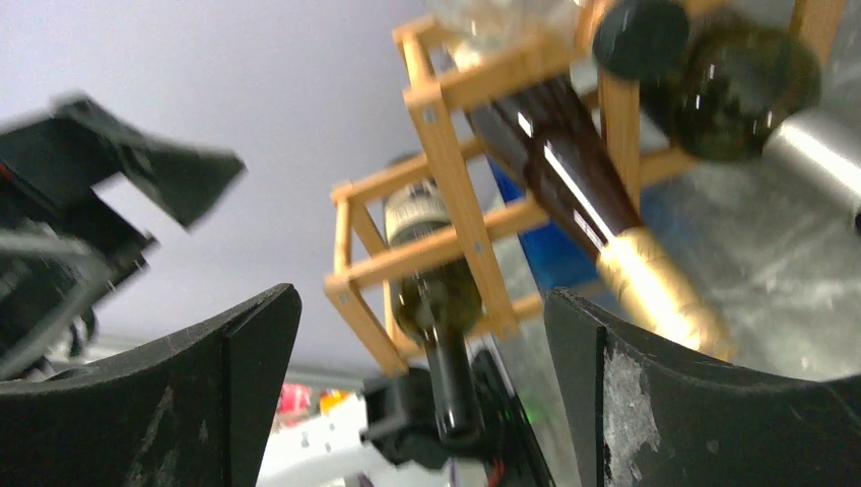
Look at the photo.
Which side of the gold-necked bottle at pixel (x=579, y=193) would you tap to send it toward the middle of the picture, right or left?
[A] right [B] left
A
Imagine arms parked at each side of the frame. Which arm, left or right, would need to stretch less to reach the gold-necked bottle at pixel (x=579, y=193)?
[A] right [B] left
A
